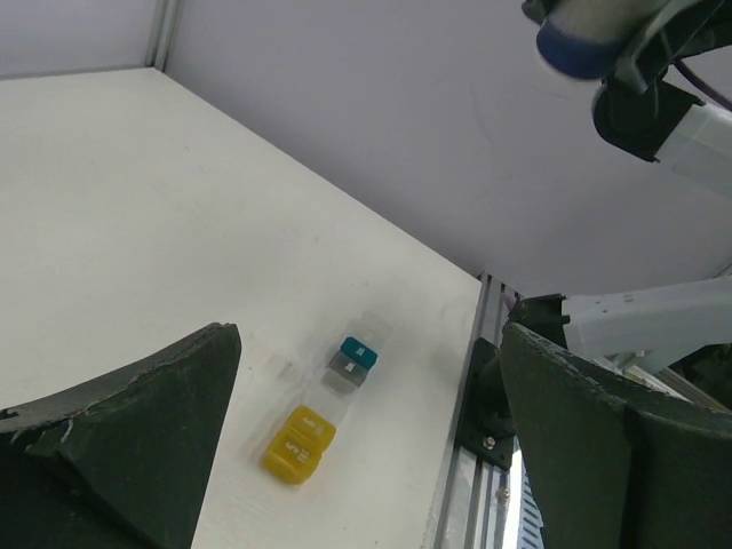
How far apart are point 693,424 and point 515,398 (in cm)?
6.6

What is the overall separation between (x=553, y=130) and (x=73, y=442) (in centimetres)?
74.8

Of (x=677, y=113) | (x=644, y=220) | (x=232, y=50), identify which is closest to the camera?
(x=677, y=113)

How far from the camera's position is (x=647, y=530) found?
0.071m

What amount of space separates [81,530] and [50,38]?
77.7cm

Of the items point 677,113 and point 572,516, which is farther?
point 677,113

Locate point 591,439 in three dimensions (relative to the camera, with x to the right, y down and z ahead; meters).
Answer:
(0.044, 0.031, 0.086)

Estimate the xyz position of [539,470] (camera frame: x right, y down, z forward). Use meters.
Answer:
(0.044, 0.049, 0.113)

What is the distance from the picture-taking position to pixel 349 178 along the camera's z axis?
2.679 ft

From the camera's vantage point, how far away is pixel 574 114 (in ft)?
2.195

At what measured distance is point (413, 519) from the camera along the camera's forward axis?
39.3 cm

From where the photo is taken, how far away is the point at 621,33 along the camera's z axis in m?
0.246

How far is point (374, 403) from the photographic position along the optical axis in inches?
18.55

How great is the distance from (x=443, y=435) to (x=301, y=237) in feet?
1.045

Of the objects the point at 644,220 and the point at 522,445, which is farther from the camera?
the point at 644,220

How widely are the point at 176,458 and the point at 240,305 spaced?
0.387m

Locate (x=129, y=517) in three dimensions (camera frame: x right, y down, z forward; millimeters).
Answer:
(-45, 45, 84)

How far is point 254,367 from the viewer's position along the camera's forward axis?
1.417ft

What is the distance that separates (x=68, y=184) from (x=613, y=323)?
601mm

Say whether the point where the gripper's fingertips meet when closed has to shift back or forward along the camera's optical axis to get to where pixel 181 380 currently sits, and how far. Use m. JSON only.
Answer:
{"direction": "back", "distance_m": 0.043}

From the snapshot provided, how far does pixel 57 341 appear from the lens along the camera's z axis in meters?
0.360

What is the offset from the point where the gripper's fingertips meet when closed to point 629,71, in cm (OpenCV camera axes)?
(15.4, -14.0, 11.1)

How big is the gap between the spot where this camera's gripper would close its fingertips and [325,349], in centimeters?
35.1

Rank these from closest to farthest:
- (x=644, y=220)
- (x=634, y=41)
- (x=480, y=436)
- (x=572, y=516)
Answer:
1. (x=572, y=516)
2. (x=634, y=41)
3. (x=480, y=436)
4. (x=644, y=220)

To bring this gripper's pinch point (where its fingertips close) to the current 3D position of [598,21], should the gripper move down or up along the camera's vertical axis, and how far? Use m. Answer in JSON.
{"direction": "up", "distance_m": 0.161}

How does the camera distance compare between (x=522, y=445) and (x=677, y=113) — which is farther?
(x=677, y=113)

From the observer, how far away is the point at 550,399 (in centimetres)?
10.5
